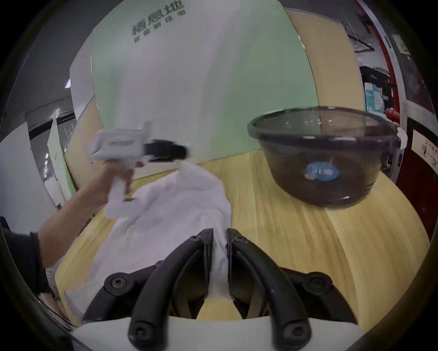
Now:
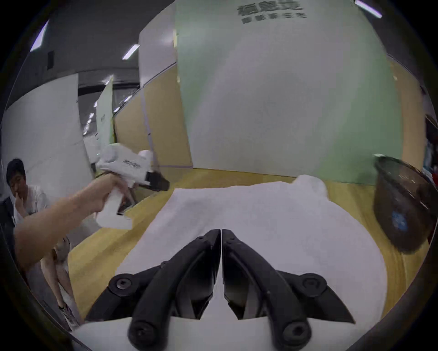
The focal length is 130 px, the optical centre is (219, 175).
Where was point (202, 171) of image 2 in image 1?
[132, 181]
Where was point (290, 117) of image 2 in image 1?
[175, 114]
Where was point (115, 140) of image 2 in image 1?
[70, 175]
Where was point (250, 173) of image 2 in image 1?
[164, 171]
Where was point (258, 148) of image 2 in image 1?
hidden
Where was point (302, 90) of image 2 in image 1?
[179, 86]
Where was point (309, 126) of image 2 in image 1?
[192, 115]
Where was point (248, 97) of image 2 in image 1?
[142, 110]
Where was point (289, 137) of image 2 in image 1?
[180, 131]
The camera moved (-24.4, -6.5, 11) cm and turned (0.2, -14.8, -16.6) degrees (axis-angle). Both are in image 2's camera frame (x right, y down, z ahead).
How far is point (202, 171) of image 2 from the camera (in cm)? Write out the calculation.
Match in image 1: (132, 181)
Lens distortion: too large to triangulate
Estimated depth ~ 71.3 cm
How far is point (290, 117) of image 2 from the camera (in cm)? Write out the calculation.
Match in image 1: (175, 114)
Lens distortion: too large to triangulate
Estimated depth ~ 41.7 cm
